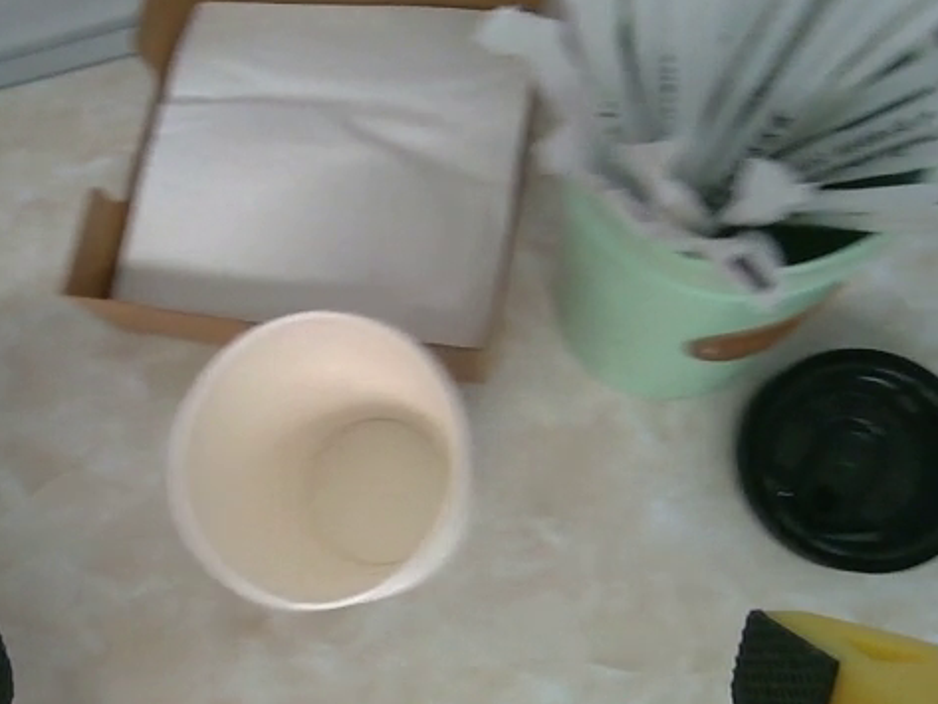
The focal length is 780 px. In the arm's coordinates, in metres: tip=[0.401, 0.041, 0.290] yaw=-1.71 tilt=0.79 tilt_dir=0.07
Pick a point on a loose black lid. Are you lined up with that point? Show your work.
Loose black lid: at (861, 459)
Where the gripper would land if lowered straight down: (494, 624)
Error right in the image ≈ 0.157 m
Error up in the image ≈ 0.065 m
Image right, in the arm's axes = (cos(yaw), sin(yaw)) = (cos(-1.71), sin(-1.71)) = (-0.139, -0.990)
Image up, in the arm's axes = (-sin(yaw), cos(yaw)) = (0.990, -0.139)
Move = error right * image right + error up * image up = 0.157 * (-0.139, -0.990) + 0.065 * (0.990, -0.139) = (0.043, -0.164) m
Target = tip + move = (0.401, 0.041) + (0.043, -0.164) = (0.444, -0.123) m
Length of the move = sqrt(0.043^2 + (-0.164)^2) = 0.170 m
Lined up (within 0.02 m)? 0.170 >= 0.02, so no
